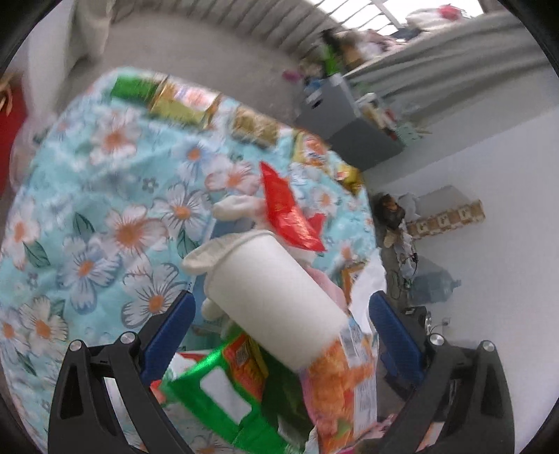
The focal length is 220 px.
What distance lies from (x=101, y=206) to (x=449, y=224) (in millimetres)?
1849

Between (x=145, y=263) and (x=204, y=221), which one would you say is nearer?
(x=145, y=263)

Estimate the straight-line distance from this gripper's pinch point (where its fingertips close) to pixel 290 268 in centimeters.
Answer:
1.7

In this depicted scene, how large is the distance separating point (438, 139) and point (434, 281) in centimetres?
106.8

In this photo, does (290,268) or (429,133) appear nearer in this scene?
(290,268)

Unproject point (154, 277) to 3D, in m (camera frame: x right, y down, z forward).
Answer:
(-0.117, 0.039, 0.173)

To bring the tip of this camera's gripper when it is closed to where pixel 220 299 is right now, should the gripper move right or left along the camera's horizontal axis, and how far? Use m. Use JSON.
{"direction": "left", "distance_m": 0.039}

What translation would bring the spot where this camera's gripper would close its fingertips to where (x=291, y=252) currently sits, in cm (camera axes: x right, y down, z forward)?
(1.3, -1.6, 10.1)

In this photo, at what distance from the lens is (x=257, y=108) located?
104.4cm

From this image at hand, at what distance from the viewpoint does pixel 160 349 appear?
2.72 inches

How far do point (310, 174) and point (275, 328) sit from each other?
25.2cm

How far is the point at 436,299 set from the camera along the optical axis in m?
1.328

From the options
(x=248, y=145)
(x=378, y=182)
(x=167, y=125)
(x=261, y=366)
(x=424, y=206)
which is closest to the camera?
(x=261, y=366)

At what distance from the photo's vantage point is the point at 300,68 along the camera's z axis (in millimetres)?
1509

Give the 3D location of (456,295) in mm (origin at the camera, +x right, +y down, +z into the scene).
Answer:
(1485, 512, 1297)

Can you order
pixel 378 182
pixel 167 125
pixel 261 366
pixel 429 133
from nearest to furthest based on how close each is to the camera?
1. pixel 261 366
2. pixel 167 125
3. pixel 429 133
4. pixel 378 182

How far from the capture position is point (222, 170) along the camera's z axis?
243 mm

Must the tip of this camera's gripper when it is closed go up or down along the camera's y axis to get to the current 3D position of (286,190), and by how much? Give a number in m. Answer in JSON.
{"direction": "up", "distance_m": 0.085}

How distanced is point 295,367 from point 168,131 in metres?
0.269

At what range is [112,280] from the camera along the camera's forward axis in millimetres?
148

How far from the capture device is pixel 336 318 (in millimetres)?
124

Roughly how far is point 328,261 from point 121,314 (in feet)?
0.896

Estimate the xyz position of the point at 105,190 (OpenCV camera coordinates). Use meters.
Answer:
(-0.172, -0.044, 0.158)

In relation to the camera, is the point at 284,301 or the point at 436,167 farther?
the point at 436,167

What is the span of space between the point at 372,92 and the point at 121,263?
141.3 cm

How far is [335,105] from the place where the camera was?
92.5 centimetres

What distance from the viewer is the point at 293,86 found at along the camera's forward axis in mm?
1336
